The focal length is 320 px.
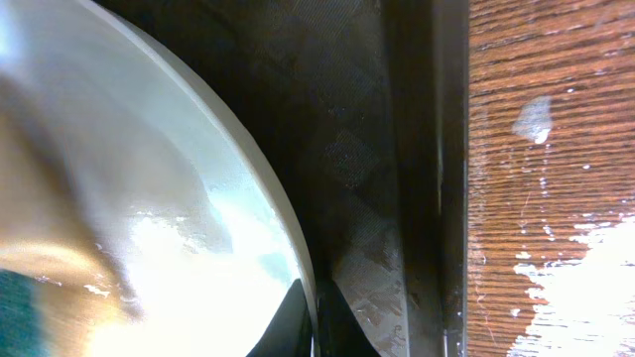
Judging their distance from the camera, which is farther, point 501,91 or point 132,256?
point 132,256

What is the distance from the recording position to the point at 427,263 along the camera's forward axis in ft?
0.281

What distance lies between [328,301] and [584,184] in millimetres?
63

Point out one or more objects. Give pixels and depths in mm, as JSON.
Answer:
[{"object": "wet table", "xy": [546, 118], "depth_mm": 67}]

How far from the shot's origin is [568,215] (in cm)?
7.3

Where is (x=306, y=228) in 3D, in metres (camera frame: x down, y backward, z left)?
(0.015, -0.092, 0.002)

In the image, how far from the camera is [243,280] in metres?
0.105

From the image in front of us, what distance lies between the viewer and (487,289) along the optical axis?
8.5 centimetres

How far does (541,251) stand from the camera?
0.257 feet

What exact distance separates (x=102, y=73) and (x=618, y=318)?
15.1cm

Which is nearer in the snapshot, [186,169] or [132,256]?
[186,169]

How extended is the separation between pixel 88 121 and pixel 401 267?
0.342ft

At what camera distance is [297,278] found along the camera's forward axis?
96mm

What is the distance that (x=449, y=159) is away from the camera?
74 millimetres

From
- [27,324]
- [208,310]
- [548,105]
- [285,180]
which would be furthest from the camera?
[27,324]

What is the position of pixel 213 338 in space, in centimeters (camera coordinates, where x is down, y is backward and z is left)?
(6.1, -12.2, 3.8)

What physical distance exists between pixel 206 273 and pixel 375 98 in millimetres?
80

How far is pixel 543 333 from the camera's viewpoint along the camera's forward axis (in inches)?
3.40
